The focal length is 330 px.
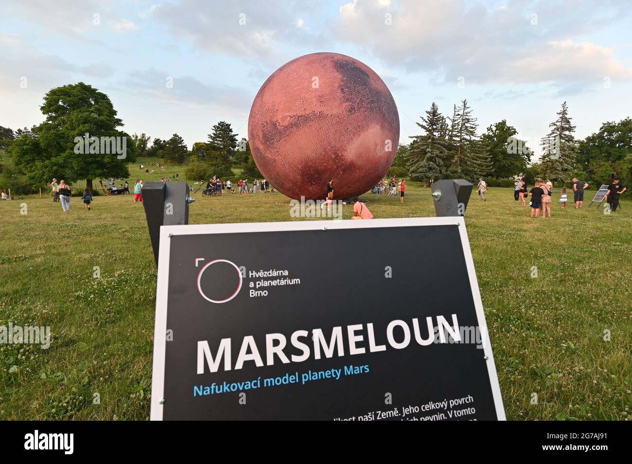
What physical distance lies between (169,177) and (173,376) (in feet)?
209

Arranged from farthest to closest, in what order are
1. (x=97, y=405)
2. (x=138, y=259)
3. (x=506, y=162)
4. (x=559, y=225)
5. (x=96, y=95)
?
1. (x=506, y=162)
2. (x=96, y=95)
3. (x=559, y=225)
4. (x=138, y=259)
5. (x=97, y=405)

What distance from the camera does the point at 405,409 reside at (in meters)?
1.72

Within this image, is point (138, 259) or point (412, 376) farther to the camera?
point (138, 259)

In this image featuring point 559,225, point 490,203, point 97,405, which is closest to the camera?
point 97,405

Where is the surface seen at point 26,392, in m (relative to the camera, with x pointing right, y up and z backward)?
(-2.58, -1.43, -2.96)

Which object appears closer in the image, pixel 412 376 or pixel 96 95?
pixel 412 376

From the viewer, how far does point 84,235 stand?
33.1 ft

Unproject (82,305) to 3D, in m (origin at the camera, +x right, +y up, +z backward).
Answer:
(-3.31, -1.04, -4.71)

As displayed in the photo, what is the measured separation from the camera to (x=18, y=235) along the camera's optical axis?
10000 mm

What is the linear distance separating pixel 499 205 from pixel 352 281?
22468mm

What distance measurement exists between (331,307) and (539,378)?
2729 millimetres

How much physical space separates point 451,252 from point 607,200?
21.3 metres

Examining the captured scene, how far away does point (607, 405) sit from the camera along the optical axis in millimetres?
2840

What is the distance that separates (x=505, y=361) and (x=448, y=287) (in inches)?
85.8

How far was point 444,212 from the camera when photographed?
7.48 ft

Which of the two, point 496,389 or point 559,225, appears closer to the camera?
point 496,389

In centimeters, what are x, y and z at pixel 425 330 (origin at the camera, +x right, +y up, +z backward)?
(62, -55, -187)

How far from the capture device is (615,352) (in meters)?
3.55

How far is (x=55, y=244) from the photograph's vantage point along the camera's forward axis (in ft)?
28.5

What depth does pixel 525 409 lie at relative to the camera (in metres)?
2.83

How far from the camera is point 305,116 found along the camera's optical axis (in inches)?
470

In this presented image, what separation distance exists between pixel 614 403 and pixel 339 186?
11.1 m
